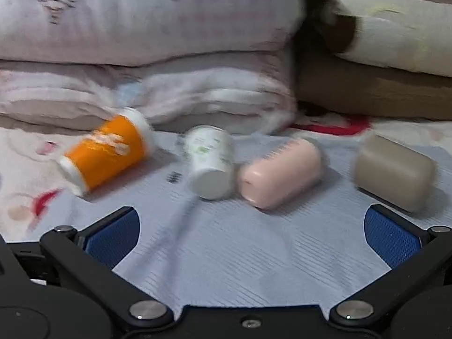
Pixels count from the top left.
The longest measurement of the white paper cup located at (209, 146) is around 9.7 centimeters.
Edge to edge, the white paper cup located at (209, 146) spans 5.7 centimeters.
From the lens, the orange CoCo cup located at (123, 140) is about 45.1 centimeters away.
